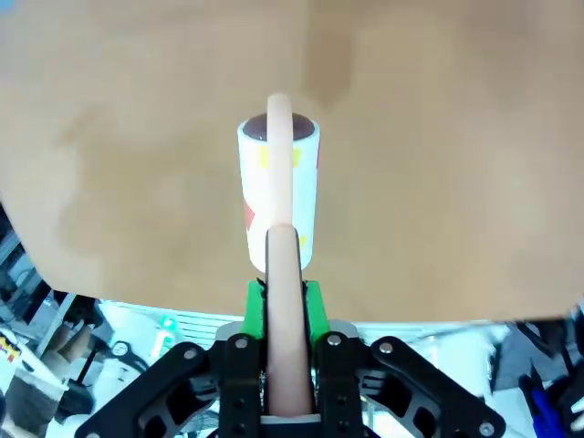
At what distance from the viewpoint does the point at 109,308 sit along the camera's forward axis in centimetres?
75.9

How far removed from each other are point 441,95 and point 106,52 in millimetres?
389

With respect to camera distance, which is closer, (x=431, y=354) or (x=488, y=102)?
(x=488, y=102)

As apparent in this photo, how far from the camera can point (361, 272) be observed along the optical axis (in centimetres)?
46.8

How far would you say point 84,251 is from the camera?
0.524m

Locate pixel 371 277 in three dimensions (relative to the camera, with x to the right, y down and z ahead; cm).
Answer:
(11.6, 7.7, 47.2)

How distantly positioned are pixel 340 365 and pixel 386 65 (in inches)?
11.87

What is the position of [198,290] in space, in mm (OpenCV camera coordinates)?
(-159, 110, 537)

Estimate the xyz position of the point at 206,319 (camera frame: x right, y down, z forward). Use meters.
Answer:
(-0.202, 0.222, 0.739)

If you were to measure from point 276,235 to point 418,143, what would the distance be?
25.5 cm

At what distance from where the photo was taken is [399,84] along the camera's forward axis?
31.0 centimetres

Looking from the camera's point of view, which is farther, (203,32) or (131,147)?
(131,147)

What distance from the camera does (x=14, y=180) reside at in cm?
44.8

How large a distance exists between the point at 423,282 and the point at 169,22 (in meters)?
0.483

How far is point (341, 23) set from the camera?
0.920 ft

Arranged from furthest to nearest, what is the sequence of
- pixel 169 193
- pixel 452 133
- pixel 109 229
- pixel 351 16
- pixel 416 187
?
pixel 109 229 → pixel 169 193 → pixel 416 187 → pixel 452 133 → pixel 351 16

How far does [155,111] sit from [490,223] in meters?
0.453

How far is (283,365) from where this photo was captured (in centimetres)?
10.4

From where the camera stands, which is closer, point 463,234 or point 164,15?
point 164,15

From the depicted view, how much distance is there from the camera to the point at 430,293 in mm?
479

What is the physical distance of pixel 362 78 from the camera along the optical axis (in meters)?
0.312

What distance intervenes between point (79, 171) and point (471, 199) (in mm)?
550

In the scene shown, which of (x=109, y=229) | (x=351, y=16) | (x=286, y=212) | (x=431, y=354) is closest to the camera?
(x=286, y=212)
